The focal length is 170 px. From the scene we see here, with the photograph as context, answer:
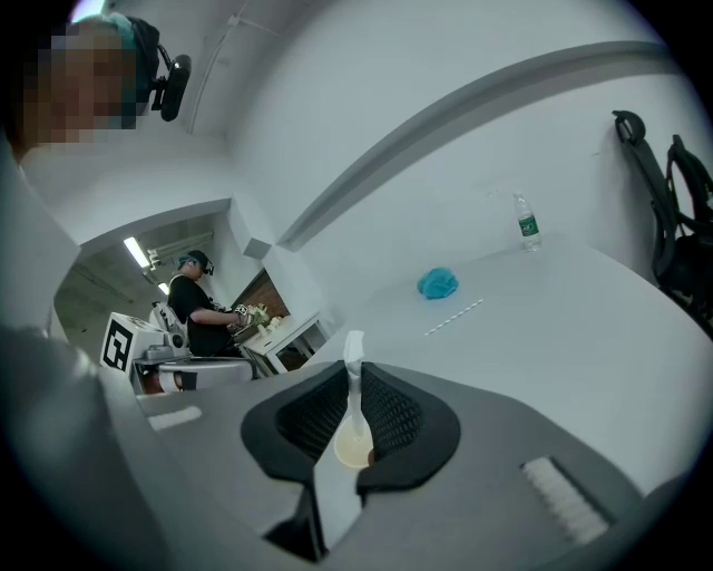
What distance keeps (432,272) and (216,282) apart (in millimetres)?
5541

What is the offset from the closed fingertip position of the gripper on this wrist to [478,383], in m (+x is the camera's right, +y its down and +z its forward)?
(0.211, 0.116, 0.116)

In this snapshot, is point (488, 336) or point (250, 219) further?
point (250, 219)

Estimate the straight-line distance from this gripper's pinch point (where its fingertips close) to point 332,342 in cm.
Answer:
61.5

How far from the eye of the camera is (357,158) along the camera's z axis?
0.803m

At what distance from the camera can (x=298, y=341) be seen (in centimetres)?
199.6

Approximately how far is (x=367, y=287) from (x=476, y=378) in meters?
1.096

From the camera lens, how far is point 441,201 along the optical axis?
797 mm

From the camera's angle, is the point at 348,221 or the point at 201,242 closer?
the point at 348,221

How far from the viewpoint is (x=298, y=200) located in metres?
1.156

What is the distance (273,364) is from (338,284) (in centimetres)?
82.2

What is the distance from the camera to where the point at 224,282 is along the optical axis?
3528mm

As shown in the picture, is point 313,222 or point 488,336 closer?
point 488,336

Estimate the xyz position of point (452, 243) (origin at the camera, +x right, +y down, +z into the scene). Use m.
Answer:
(0.531, -0.214, 0.851)

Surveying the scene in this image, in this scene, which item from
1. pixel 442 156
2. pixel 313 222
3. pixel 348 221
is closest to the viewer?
pixel 442 156

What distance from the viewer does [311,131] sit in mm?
861

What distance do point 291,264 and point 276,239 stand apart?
0.285 m

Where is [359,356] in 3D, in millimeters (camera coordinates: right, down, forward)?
(1, 45, 98)

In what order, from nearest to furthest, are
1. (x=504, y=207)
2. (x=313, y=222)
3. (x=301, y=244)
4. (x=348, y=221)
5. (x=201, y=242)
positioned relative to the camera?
(x=504, y=207) < (x=348, y=221) < (x=313, y=222) < (x=301, y=244) < (x=201, y=242)

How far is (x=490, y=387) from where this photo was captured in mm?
201

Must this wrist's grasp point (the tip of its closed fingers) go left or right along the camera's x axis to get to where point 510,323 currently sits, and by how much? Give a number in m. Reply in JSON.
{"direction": "right", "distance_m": 0.337}

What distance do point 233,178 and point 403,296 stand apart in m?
2.069

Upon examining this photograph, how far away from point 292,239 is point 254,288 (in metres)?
1.761

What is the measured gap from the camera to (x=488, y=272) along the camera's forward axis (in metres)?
0.529

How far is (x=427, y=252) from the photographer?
0.954m

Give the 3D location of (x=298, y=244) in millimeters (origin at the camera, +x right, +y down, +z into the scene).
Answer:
(-576, -366, 1578)

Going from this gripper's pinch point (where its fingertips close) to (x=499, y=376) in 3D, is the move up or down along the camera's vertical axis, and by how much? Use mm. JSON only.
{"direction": "down", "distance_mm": 102}
